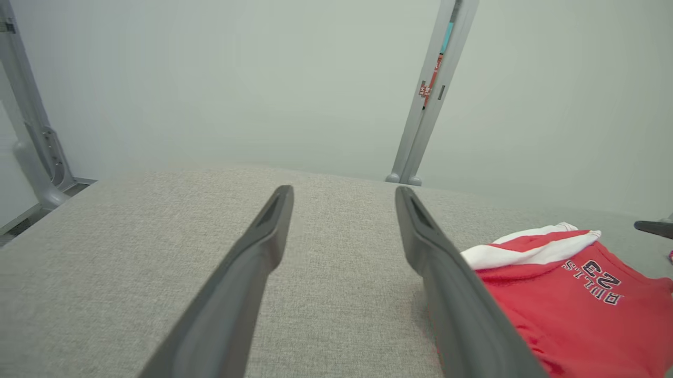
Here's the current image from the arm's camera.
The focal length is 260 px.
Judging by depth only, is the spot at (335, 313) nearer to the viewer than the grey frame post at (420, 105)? yes
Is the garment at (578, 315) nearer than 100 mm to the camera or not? no
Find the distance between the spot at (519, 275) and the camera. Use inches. roughly 10.6 in
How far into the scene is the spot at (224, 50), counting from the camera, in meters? roughly 0.589 m
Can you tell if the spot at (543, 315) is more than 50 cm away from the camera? no
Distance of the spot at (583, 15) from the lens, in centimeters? roughly 54.5 cm
